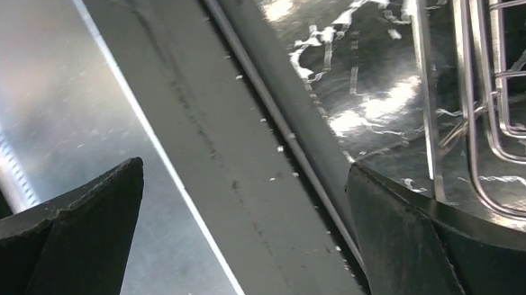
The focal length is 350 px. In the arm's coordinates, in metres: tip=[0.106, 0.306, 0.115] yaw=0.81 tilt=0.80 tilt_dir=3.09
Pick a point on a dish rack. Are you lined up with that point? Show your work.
Dish rack: at (480, 7)
Going straight down, the gripper lands at: (334, 113)
Error right in the image ≈ 0.073 m
Error up in the image ≈ 0.065 m
Image right, in the arm's axes = (cos(yaw), sin(yaw)) = (cos(0.81), sin(0.81)) = (0.689, 0.724)
Image up, in the arm's axes = (-sin(yaw), cos(yaw)) = (-0.724, 0.689)
Move = error right × image right + error up × image up = 0.073 × (0.689, 0.724) + 0.065 × (-0.724, 0.689) = (0.003, 0.098) m
Target = tip + move = (0.106, 0.306) + (0.003, 0.098) = (0.109, 0.404) m
Distance to move = √(0.003² + 0.098²) = 0.098 m
Lined up (within 0.02 m)? 0.098 ≥ 0.02, so no
